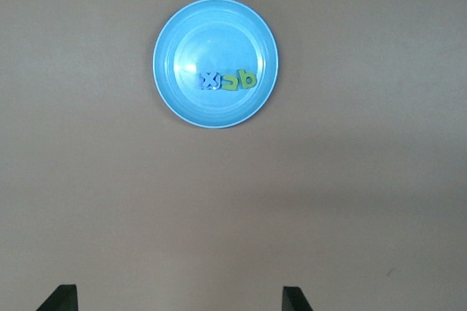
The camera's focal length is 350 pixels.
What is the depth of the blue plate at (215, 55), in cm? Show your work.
Actual size ≈ 19.8 cm
Edges: (153, 63), (277, 63)
Size in the image = 277 - 153 = 124 px
Distance = focal length * actual size / size in the image = 350 * 19.8 / 124 = 55.9 cm
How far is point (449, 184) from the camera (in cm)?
60.3
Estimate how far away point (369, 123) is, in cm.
58.5
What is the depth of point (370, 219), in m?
0.622
